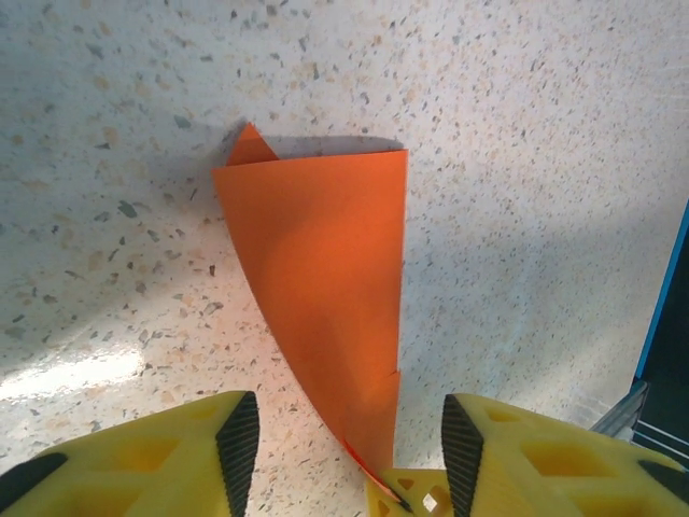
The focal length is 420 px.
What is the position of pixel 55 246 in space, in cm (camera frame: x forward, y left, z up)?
(9.8, 6.8, 0.3)

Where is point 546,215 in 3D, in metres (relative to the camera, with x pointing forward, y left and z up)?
(0.256, -0.124, 0.026)

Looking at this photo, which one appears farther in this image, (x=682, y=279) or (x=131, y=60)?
(x=682, y=279)

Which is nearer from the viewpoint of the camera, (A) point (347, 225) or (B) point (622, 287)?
(A) point (347, 225)

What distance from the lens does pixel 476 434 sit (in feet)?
0.238

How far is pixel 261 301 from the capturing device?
0.138 m

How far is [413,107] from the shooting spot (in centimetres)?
16.0

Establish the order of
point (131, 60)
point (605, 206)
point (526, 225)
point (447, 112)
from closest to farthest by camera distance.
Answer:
1. point (131, 60)
2. point (447, 112)
3. point (526, 225)
4. point (605, 206)

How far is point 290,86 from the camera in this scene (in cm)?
12.5

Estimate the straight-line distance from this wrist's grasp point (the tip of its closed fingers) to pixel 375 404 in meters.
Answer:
0.103

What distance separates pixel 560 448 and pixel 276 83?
11.3 centimetres

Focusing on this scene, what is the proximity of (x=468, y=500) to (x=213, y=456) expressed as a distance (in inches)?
1.86

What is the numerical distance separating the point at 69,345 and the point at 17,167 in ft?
0.146

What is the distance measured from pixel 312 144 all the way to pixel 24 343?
9.5 centimetres

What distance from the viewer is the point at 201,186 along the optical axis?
0.117 meters

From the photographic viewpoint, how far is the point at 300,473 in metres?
0.174

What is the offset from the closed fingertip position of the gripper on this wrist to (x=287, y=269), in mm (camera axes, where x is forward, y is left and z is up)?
(47, 20, 30)

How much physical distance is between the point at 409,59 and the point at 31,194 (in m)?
0.126

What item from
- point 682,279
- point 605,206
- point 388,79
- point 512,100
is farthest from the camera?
point 682,279

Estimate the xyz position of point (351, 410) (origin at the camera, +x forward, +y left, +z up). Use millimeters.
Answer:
(181, -3, -66)

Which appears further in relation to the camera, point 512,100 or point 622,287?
point 622,287

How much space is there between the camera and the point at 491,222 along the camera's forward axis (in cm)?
21.7

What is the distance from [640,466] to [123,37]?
129 mm

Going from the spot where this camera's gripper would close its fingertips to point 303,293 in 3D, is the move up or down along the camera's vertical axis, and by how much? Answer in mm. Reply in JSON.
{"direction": "up", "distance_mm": 22}

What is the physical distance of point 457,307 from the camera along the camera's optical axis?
217 millimetres

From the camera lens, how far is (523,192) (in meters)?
0.230

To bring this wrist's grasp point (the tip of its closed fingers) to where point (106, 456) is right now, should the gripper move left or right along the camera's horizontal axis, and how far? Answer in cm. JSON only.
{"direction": "left", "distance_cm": 3.8}
